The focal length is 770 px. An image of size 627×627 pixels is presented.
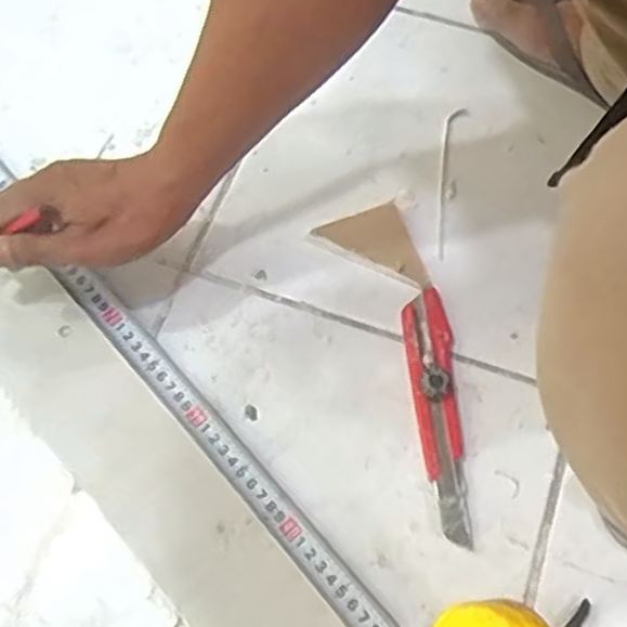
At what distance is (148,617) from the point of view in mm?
491

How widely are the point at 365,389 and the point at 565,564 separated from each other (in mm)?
170

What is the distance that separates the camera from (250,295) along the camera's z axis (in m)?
0.567

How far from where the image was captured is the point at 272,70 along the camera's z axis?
40.7cm

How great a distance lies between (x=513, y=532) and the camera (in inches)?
19.47

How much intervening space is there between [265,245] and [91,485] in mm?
205

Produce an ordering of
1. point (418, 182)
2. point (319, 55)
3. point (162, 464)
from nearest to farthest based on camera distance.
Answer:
1. point (319, 55)
2. point (162, 464)
3. point (418, 182)

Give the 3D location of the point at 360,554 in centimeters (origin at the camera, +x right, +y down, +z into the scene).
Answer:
(3.1, 15.2, 49.3)

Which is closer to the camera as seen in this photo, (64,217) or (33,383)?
(64,217)

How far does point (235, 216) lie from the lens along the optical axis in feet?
1.928

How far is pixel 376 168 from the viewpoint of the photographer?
0.600 m

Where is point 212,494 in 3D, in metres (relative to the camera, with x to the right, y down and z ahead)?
(-0.063, 0.115, 0.505)

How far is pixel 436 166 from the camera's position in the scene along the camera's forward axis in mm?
599

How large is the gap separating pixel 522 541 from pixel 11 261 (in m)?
0.369

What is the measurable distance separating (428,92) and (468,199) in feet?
0.348

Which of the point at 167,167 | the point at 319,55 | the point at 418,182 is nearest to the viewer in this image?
the point at 319,55

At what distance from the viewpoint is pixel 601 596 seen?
1.554ft

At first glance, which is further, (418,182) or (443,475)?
(418,182)

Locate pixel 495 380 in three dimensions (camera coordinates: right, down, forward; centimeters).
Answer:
(12.8, 4.7, 53.4)

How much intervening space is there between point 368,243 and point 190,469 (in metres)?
0.203

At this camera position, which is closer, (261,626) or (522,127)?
(261,626)

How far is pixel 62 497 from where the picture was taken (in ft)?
1.719

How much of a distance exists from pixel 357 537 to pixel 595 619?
153mm
